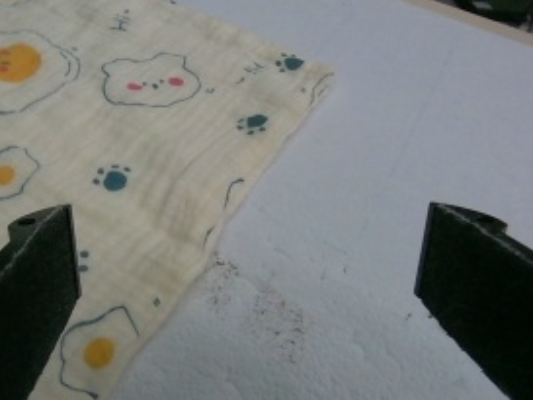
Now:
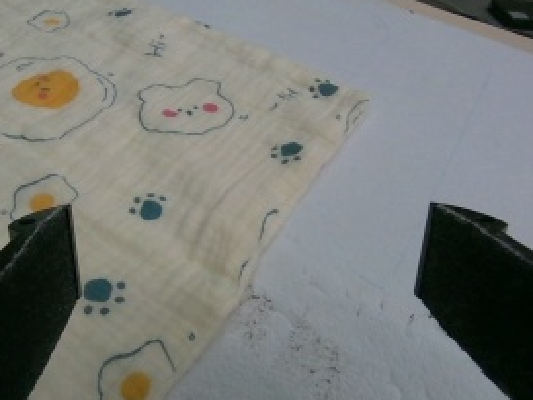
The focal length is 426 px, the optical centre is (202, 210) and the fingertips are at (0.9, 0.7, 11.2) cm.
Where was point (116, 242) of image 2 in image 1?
[79, 212]
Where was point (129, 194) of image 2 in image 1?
[93, 165]
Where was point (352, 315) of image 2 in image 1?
[316, 279]
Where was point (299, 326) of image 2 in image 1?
[264, 291]
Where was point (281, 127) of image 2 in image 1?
[247, 100]
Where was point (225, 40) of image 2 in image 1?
[191, 15]
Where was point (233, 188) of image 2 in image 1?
[198, 158]
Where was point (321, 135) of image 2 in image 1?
[286, 107]
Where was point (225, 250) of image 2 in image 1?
[190, 218]
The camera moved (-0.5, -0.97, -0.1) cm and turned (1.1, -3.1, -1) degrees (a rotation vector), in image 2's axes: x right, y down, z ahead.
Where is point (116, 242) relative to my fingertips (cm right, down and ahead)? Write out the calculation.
In image 1: (79, 212)
Lens distortion: small
With the camera's turn undone = (79, 212) rotated by (-1.1, 3.1, 1) degrees = (103, 218)
Shift in y = 218 - 242 = -24 px
Pixels from centre = 218 - 210 = 8 px
Depth = (focal length · move down - pixels from centre · move ahead) / shift = (426 · (-0.97) - 8 · (-0.1)) / (-24) = (-413.22 - (-0.8)) / (-24) = -412.42 / (-24) = 17.2 cm
Right of the camera = (x - centre x) · depth / focal length = (116 - 202) · 17.2 / 426 = -3.5 cm
Down from the camera = (y - centre y) · depth / focal length = (242 - 210) · 17.2 / 426 = 1.3 cm
Offset = (right, down, depth) - fingertips = (-3.5, 1.3, 17.2) - (0.9, 0.7, 11.2) = (-4.4, 0.6, 6.0) cm
Between the fingers? no
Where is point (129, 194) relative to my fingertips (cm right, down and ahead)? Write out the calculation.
In image 1: (93, 165)
Lens distortion: small
With the camera's turn undone = (93, 165) rotated by (-1.1, 3.1, 1) degrees = (118, 172)
Shift in y = 172 - 194 = -22 px
Pixels from centre = 172 - 210 = -38 px
Depth = (focal length · move down - pixels from centre · move ahead) / shift = (426 · (-0.97) - (-38) · (-0.1)) / (-22) = (-413.22 - 3.8) / (-22) = -417.02 / (-22) = 19.0 cm
Right of the camera = (x - centre x) · depth / focal length = (129 - 202) · 19.0 / 426 = -3.3 cm
Down from the camera = (y - centre y) · depth / focal length = (194 - 210) · 19.0 / 426 = -0.7 cm
Offset = (right, down, depth) - fingertips = (-3.3, -0.7, 19.0) - (0.9, 0.7, 11.2) = (-4.2, -1.4, 7.8) cm
Between the fingers? no
